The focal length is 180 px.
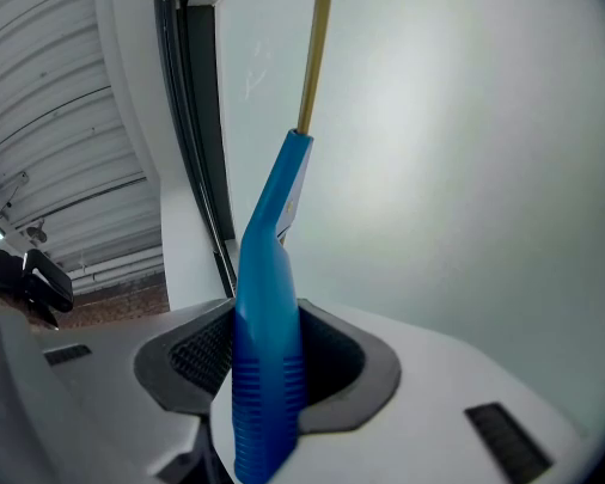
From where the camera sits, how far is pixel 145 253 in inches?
51.58

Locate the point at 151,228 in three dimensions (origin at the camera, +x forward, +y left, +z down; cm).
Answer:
(153.6, 161.6, -9.6)

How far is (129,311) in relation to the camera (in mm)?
1336

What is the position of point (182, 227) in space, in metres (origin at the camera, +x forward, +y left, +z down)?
(0.805, 0.618, -0.061)

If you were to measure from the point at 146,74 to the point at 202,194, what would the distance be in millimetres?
837

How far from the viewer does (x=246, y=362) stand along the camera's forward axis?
76 millimetres

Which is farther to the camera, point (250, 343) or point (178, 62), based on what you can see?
point (178, 62)

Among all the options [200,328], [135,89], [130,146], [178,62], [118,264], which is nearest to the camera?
[200,328]

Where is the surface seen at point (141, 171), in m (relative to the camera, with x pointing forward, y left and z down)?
(1.043, 1.300, -0.546)

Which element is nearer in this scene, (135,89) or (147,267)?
(135,89)

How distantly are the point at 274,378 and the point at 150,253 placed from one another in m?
1.866

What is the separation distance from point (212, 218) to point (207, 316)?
0.518m

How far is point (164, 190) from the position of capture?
90.3 centimetres

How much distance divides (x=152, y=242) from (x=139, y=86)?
1579 millimetres

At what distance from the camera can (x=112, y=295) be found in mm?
1330

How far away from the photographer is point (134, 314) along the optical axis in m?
1.339

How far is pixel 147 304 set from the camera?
4.722 feet

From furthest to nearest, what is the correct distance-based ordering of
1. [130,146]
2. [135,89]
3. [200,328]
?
[130,146] > [135,89] > [200,328]

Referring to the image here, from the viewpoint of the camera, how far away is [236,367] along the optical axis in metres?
0.075

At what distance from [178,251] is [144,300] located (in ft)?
4.588

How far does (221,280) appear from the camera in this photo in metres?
0.700

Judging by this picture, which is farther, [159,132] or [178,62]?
[159,132]

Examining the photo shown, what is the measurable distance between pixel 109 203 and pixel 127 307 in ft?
3.617
